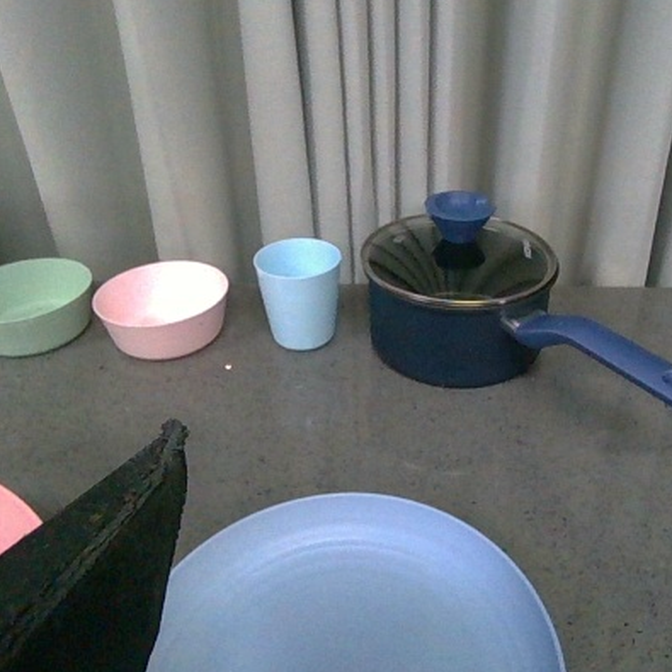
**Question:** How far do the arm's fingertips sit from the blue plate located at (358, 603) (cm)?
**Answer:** Right now, the blue plate located at (358, 603) is 32.8 cm from the gripper tips.

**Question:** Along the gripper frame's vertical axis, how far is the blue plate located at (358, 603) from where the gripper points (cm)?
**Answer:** The gripper's vertical error to the blue plate located at (358, 603), expressed in its own frame, is 27.5 cm down.

